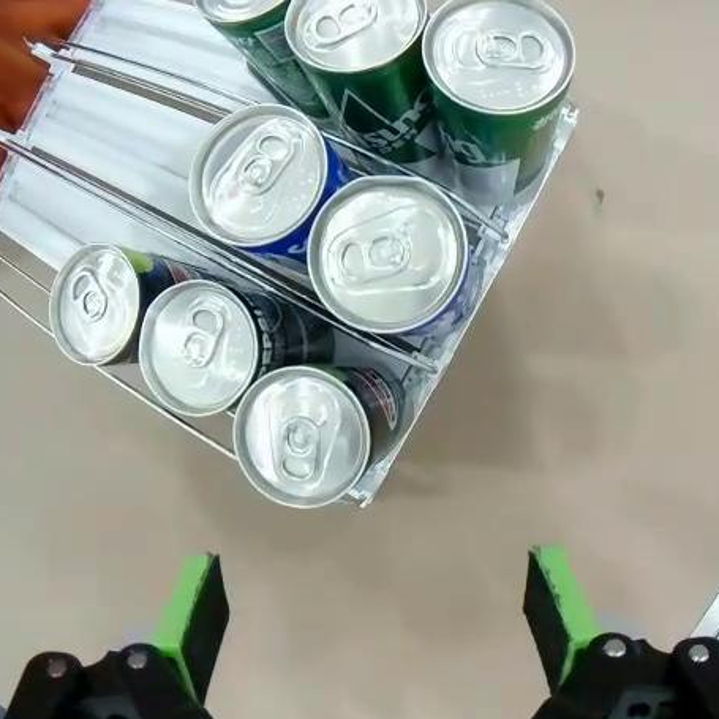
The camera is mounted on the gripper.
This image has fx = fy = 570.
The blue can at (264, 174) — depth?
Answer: 183 mm
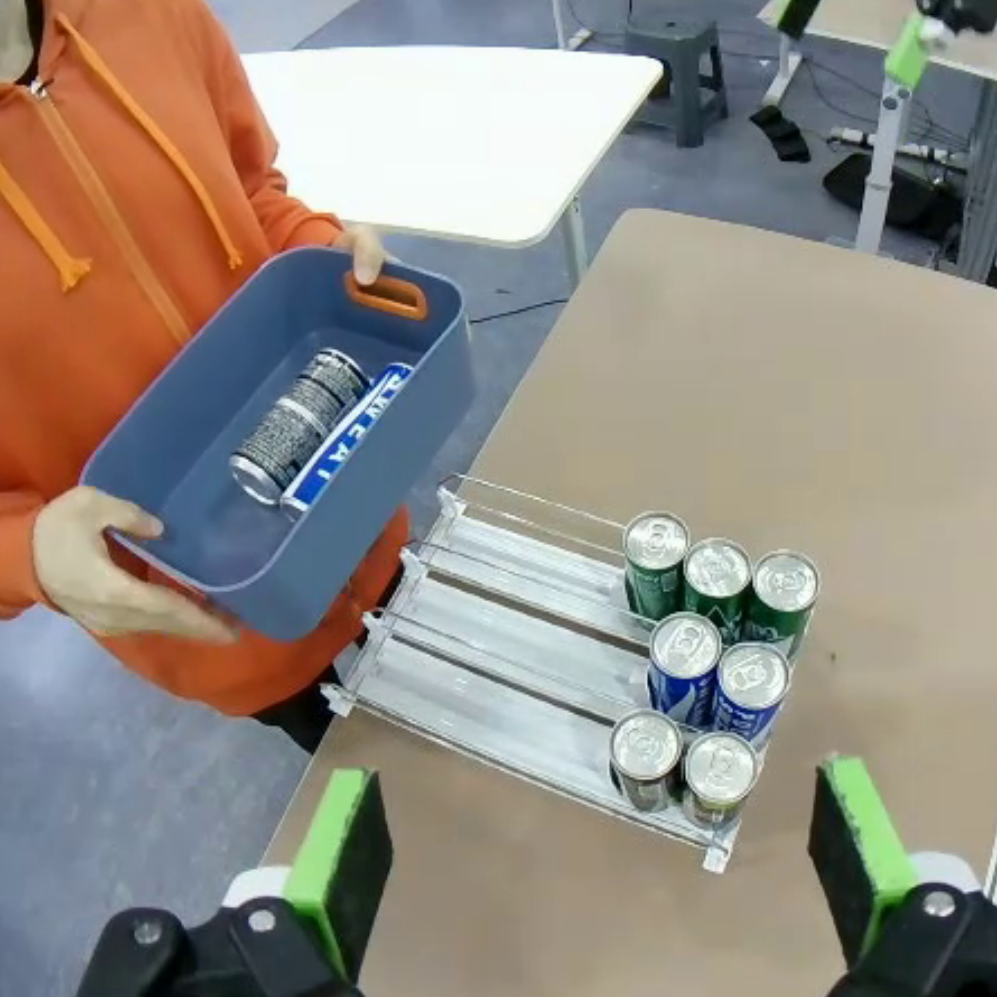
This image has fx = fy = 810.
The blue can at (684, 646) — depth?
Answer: 569 mm
